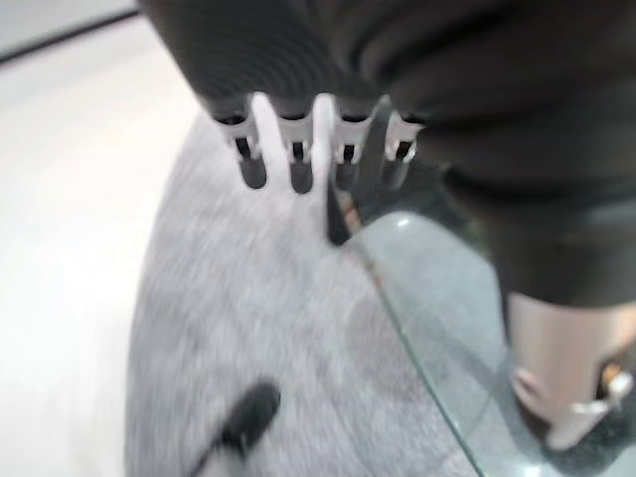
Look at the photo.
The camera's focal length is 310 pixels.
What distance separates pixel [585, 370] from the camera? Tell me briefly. From the lens, pixel [585, 370] is about 0.065 meters away.
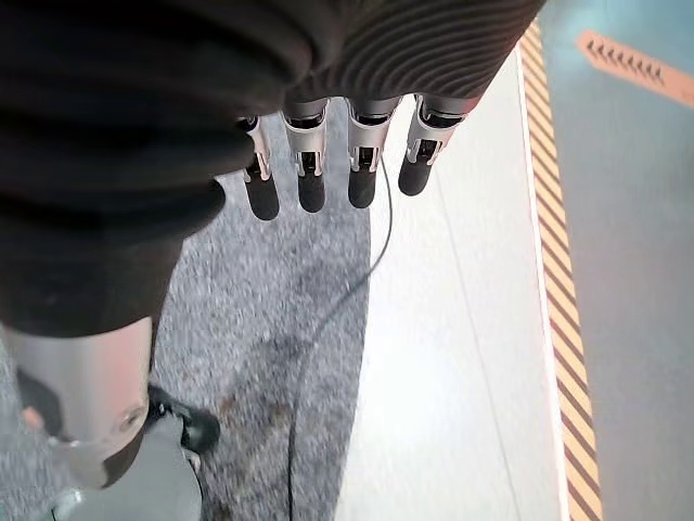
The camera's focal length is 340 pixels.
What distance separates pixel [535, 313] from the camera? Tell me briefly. From the lens, pixel [535, 313] is about 0.763 meters away.
